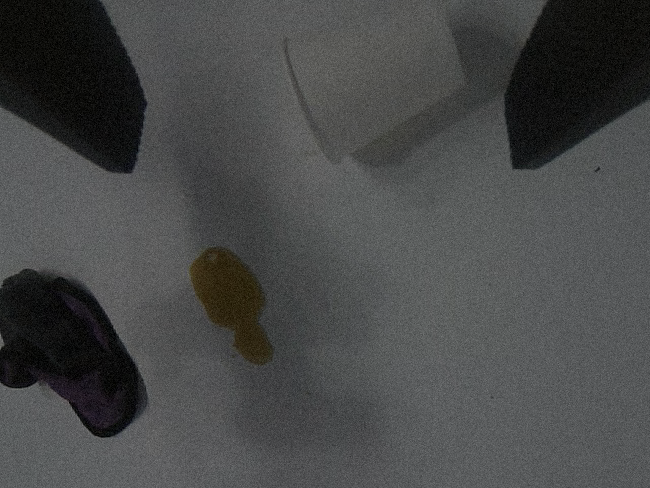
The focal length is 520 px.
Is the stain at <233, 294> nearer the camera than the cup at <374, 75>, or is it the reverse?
The cup

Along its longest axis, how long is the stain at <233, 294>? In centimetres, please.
9.1 cm

